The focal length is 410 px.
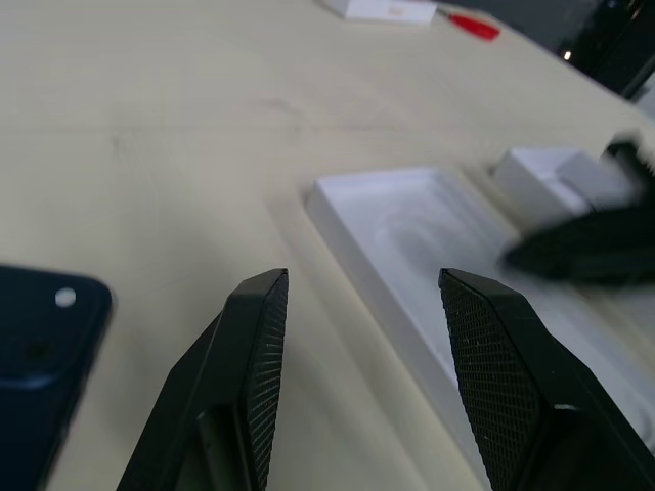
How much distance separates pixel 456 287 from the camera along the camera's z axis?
0.09m

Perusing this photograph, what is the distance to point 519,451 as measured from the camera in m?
0.06

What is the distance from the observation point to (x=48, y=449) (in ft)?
0.37

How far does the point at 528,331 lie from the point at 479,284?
0.02 metres

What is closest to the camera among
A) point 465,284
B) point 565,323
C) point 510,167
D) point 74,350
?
point 465,284

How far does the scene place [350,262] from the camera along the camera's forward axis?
0.20m

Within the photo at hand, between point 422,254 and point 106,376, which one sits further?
point 422,254

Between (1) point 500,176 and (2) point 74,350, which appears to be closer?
(2) point 74,350

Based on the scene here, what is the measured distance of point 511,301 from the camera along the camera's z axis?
0.08 meters

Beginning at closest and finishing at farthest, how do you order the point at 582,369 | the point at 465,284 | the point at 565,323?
the point at 582,369 < the point at 465,284 < the point at 565,323

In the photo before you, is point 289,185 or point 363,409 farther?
point 289,185

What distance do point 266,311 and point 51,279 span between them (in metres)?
0.11

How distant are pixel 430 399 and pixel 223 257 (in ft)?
0.36

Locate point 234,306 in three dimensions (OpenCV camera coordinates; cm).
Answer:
(-1.8, 1.1, 7.6)

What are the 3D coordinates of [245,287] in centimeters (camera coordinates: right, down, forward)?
(-1.7, 0.8, 8.5)

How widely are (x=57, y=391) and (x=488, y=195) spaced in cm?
28.1

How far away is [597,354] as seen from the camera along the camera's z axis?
0.21 meters

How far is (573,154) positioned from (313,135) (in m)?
0.22

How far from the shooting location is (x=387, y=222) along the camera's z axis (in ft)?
0.78

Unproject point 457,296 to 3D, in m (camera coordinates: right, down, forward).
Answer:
(0.030, 0.011, 0.093)

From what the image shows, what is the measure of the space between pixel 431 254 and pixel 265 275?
14.9 cm

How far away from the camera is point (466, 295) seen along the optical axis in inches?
3.43

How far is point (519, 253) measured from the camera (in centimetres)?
15.6
